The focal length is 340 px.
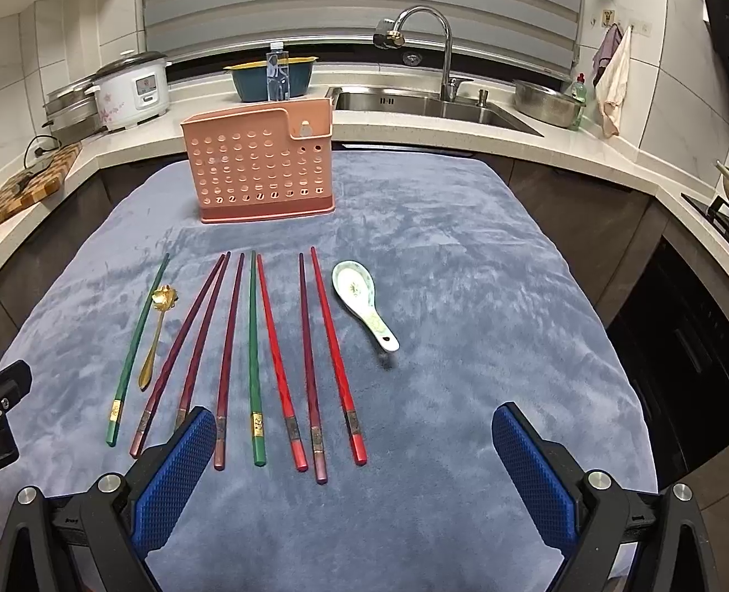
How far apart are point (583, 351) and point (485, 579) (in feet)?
0.722

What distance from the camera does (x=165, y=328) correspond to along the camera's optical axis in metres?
0.284

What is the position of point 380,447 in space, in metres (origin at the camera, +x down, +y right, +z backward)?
(0.102, 0.011, -0.215)

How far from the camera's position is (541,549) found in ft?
0.509

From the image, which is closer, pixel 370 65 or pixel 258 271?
pixel 258 271

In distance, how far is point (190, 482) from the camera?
82 mm

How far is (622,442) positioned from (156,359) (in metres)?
0.407

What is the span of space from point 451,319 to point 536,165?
0.612 metres

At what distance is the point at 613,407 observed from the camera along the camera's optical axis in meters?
0.231

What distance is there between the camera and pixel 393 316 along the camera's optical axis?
0.997 feet

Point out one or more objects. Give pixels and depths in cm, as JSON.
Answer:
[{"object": "close-packed chopsticks", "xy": [254, 352], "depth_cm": 26.9}]

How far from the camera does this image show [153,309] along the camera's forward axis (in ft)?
0.984

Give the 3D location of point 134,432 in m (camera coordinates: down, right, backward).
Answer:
(0.104, -0.177, -0.206)

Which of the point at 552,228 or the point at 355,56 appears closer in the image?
the point at 552,228

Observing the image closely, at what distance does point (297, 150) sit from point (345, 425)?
1.020 ft

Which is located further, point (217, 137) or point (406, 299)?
point (217, 137)

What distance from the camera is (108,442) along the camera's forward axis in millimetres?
193

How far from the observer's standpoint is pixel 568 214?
785mm
